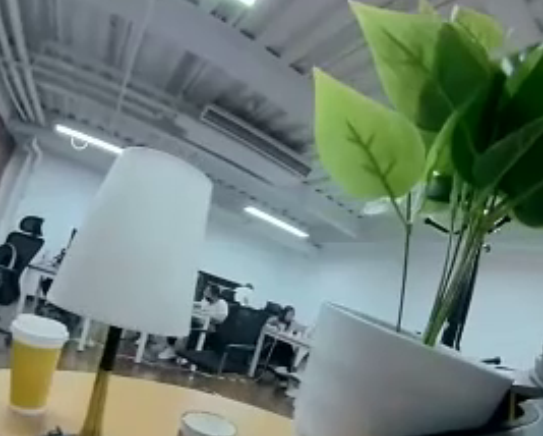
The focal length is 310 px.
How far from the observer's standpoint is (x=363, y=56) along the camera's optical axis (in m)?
2.338

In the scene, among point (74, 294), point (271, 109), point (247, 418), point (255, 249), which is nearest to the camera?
point (74, 294)

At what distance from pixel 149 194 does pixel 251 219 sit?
4.938 meters

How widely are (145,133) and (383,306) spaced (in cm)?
443.0

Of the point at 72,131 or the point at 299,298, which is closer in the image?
the point at 72,131

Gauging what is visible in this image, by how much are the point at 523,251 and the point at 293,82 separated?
319.3 centimetres

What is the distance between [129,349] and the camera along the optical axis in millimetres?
3550

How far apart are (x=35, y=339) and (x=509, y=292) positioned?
13.874ft

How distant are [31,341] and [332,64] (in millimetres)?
2727

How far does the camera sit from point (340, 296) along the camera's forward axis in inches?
196.49

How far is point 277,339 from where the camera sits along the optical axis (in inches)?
163.18

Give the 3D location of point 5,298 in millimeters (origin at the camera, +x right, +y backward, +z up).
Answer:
(-2300, -2131, -544)

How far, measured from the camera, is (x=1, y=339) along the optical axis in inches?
87.92

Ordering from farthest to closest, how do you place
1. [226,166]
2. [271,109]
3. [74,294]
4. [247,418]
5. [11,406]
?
[226,166], [271,109], [247,418], [11,406], [74,294]

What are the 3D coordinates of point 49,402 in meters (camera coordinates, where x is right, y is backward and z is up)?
(-0.382, -0.391, -0.285)

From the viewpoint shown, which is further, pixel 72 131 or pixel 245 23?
pixel 72 131

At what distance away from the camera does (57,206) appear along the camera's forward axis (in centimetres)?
442.2

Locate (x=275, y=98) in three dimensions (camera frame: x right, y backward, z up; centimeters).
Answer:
(3.2, -265.9, 100.5)

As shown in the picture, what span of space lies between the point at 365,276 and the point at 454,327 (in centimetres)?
429.6

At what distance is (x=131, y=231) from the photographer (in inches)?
10.40

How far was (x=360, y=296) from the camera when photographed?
4713 millimetres

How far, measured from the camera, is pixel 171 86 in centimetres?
339.1

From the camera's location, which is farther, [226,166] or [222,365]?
[226,166]
